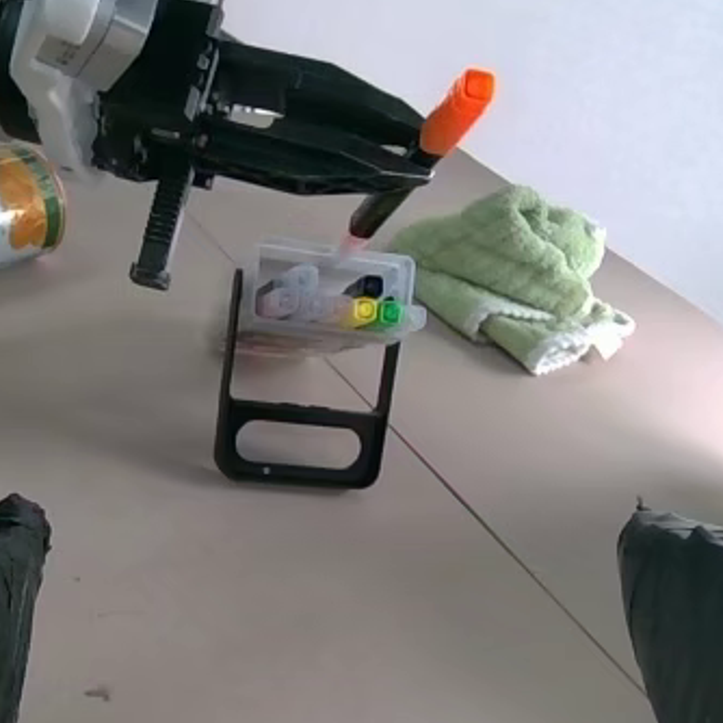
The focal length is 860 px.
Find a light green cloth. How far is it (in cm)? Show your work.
Position in the image: (505, 269)
Endpoints: (482, 200), (550, 368)
Span in the image = sqrt((550 - 482)^2 + (368 - 200)^2) = 181 px
Physical span: about 11.0 cm
Depth = focal length * physical span / span in the image = 860 * 11.0 / 181 = 52.3 cm
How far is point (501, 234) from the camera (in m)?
0.509
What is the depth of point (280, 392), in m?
0.410
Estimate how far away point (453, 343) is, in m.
0.516
